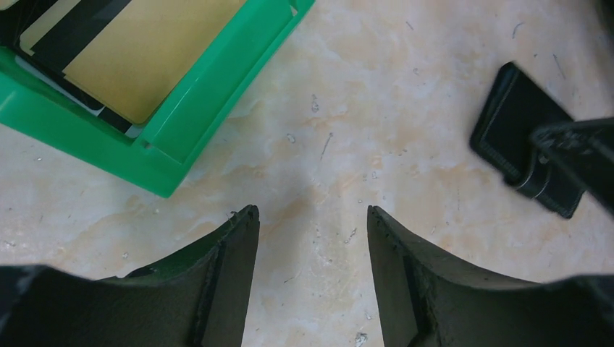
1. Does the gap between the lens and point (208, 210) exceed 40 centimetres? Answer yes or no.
no
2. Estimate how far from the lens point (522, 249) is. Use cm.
24.0 centimetres
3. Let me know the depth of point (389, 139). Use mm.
202 millimetres
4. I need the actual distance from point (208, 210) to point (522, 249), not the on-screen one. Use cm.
23.4 centimetres
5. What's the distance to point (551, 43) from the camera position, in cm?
25.9 centimetres
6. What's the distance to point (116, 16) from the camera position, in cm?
13.4 centimetres
